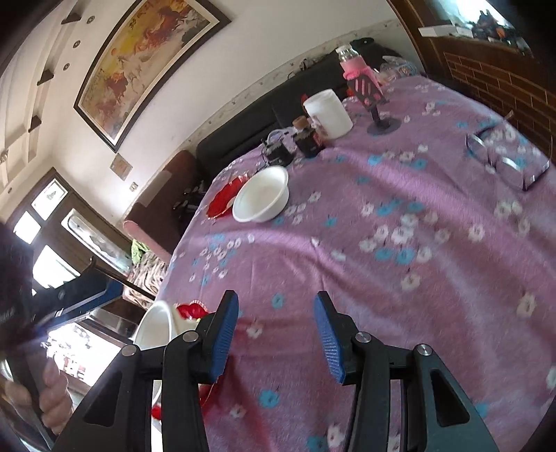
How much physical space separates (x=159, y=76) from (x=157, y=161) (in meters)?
1.004

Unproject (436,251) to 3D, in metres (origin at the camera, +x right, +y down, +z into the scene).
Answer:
(0.171, 0.012, 0.177)

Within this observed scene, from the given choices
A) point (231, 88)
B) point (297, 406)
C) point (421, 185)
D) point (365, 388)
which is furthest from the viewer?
point (231, 88)

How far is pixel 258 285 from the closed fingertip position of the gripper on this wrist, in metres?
0.194

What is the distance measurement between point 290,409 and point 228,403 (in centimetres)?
9.1

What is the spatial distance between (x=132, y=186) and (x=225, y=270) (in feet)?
9.087

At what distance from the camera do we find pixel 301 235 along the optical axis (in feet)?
1.060

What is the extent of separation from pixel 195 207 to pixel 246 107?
0.919 meters

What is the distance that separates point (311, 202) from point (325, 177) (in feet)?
0.211

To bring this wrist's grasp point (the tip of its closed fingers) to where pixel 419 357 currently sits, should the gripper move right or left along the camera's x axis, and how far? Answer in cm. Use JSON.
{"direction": "right", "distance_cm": 5.4}

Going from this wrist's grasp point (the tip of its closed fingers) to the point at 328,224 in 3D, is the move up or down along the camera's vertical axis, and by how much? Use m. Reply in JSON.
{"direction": "up", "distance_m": 0.060}

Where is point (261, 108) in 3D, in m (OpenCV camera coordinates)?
(-0.104, -1.010, 1.418)

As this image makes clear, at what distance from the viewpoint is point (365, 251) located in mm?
242

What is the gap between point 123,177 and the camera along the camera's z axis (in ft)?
7.268

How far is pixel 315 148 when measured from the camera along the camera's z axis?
17.65 inches

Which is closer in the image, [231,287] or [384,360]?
[384,360]

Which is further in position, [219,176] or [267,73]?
[267,73]

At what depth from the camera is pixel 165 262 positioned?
1600 millimetres

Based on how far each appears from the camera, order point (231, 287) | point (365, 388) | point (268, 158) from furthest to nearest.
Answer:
point (268, 158)
point (231, 287)
point (365, 388)

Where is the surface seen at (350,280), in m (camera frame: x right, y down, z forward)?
(0.086, 0.045, 0.228)

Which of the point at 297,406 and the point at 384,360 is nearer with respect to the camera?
the point at 384,360

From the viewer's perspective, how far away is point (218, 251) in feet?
1.499

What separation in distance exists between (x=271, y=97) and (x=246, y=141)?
416mm

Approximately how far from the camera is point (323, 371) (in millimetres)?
180

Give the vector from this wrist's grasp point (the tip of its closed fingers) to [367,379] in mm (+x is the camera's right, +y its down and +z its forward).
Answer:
(29, 8, -76)

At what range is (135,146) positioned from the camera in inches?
74.07

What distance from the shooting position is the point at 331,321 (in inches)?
3.50
